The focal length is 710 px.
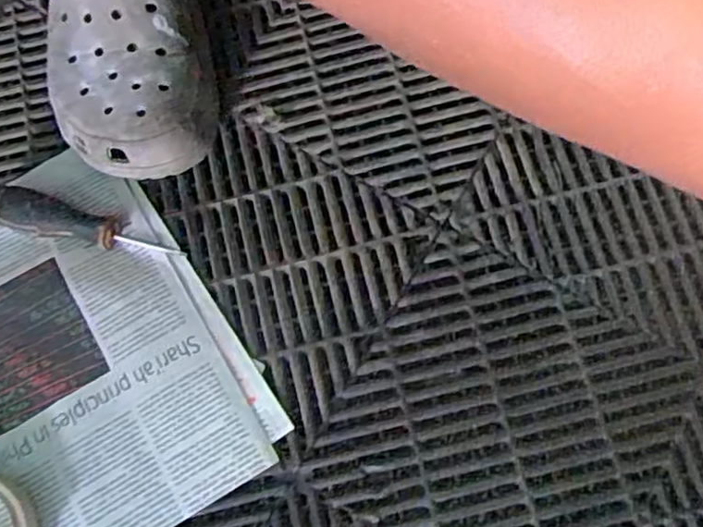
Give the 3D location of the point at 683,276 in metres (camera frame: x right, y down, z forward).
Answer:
(0.232, 0.009, 0.493)

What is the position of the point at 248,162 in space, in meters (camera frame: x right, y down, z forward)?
(-0.078, -0.077, 0.536)

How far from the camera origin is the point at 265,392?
47.7 centimetres

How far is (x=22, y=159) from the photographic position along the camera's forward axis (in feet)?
1.765

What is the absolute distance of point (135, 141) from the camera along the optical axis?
0.489 metres

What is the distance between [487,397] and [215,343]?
0.187 m

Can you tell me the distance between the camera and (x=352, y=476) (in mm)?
461

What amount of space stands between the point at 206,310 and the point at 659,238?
1.062ft

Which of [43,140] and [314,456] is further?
[43,140]

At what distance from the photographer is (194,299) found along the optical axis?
496 millimetres

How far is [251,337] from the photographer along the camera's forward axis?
491 millimetres

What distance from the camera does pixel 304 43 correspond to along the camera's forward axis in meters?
0.559

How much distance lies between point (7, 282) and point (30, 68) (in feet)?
0.575

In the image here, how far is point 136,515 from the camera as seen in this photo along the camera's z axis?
0.452 metres

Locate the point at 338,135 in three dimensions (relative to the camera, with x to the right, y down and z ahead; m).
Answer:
(-0.010, -0.097, 0.536)

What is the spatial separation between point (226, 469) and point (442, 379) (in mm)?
154

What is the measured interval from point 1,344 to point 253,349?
0.172 m

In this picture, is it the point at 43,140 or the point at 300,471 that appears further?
the point at 43,140

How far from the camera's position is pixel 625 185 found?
0.511 meters

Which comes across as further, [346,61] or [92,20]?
[346,61]

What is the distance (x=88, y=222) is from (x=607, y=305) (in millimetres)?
368
